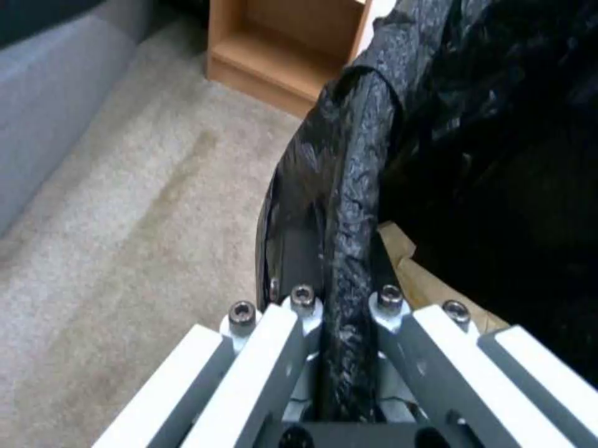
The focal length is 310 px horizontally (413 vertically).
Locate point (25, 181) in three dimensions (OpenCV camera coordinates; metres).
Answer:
(-0.425, -0.047, 0.468)

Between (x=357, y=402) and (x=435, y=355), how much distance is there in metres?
0.025

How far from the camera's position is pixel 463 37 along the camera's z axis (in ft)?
0.527

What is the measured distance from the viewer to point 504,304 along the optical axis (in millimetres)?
225

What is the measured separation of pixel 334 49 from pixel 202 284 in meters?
0.822

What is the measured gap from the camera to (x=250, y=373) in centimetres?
6.8

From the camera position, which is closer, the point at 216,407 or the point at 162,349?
the point at 216,407

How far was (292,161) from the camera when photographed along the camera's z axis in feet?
0.497

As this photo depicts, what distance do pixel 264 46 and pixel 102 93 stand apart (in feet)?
1.567

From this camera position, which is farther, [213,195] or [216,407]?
[213,195]

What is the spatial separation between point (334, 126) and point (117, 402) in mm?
399

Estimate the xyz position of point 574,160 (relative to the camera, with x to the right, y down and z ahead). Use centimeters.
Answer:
(16.6, -2.8, 18.2)

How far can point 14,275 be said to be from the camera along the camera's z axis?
42.3cm

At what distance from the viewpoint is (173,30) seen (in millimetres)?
983

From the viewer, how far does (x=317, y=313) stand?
0.093m

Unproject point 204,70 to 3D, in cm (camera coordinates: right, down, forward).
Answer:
(-27.9, -33.4, 89.1)

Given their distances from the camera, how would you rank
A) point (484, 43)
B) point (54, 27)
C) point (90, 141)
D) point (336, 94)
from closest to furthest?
point (336, 94), point (484, 43), point (54, 27), point (90, 141)

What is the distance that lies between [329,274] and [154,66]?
2.949ft

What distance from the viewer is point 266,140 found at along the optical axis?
78.1 centimetres

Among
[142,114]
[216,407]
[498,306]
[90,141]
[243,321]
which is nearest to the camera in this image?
[216,407]

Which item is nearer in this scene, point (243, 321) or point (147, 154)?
point (243, 321)

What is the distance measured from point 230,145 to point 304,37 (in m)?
0.513

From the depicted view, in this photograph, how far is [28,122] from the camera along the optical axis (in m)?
0.453
